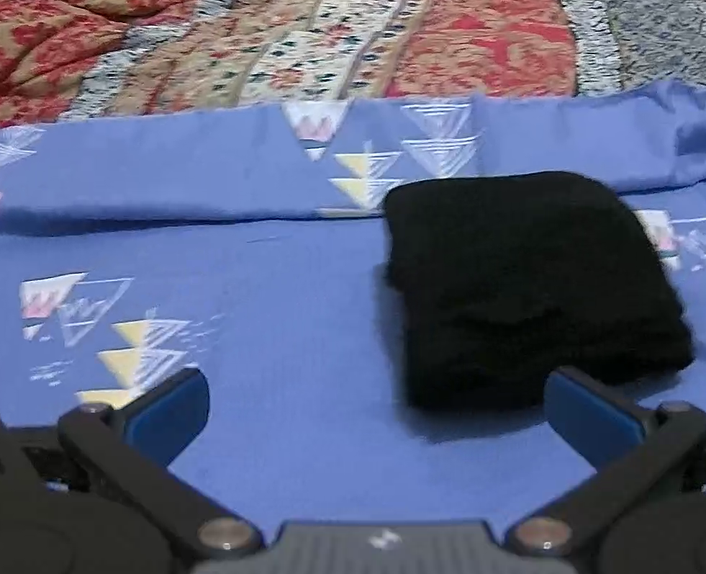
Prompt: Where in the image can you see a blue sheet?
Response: (263, 315)

